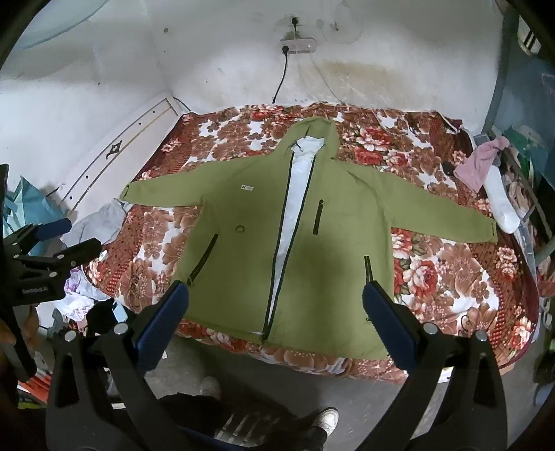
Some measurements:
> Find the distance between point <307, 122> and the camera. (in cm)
100.2 centimetres
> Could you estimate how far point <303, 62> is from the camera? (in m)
0.912 metres
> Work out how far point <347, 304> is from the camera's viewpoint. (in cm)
50.7 centimetres
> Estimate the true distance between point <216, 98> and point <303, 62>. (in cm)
62.9 centimetres
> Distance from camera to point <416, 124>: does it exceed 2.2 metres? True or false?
false
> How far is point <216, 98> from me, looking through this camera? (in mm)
1219 millimetres
